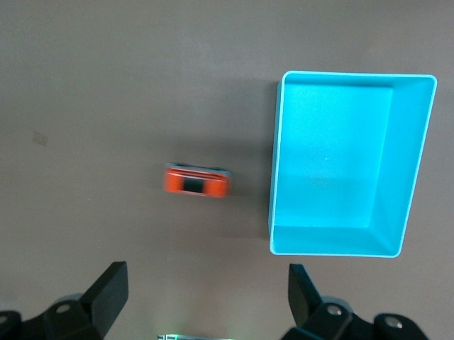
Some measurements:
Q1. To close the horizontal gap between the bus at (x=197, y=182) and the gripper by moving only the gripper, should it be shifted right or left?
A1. Left.

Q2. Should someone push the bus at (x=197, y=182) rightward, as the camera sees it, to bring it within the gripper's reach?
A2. Yes.

